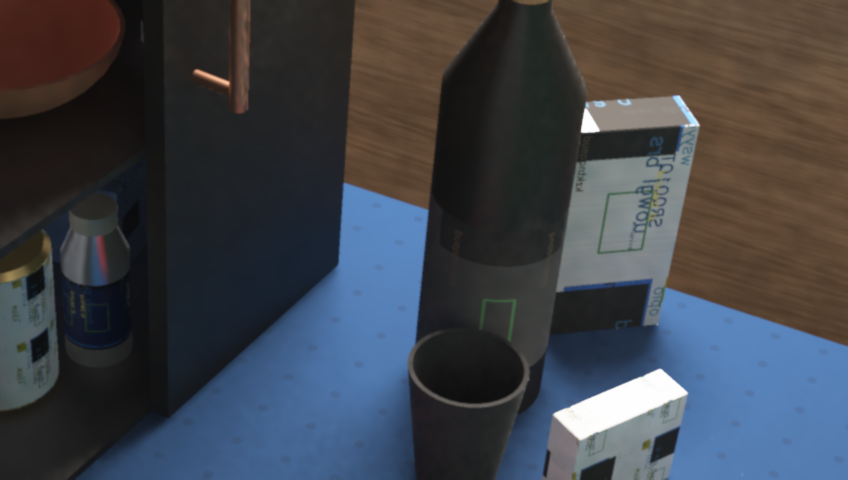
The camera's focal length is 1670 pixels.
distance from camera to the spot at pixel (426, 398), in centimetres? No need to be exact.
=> 100
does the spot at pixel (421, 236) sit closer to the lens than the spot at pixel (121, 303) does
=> Nope
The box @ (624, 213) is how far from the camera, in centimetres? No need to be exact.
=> 113
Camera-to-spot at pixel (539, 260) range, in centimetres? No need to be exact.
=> 104
